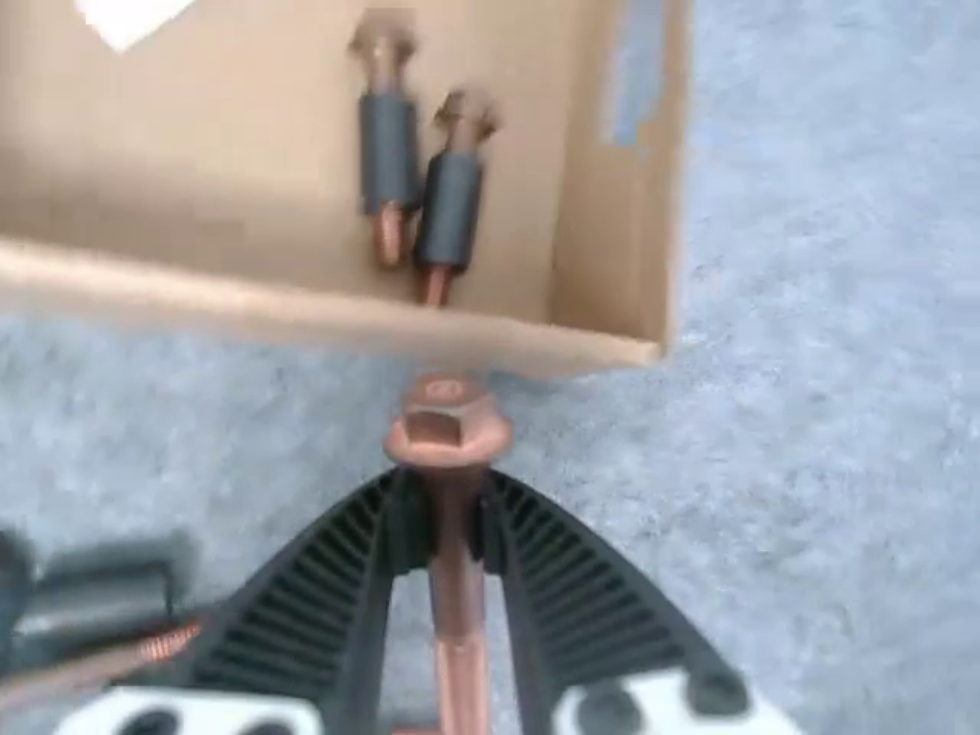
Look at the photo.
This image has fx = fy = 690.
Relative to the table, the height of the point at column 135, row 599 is 1.7 centimeters.
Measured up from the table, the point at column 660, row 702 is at 15.8 centimeters.
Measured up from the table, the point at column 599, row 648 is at 14.8 centimeters.
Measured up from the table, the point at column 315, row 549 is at 11.4 centimeters.
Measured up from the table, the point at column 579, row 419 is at 0.0 centimeters.
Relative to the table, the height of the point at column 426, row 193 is 1.5 centimeters.
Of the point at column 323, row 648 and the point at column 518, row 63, the point at column 323, row 648 is higher.
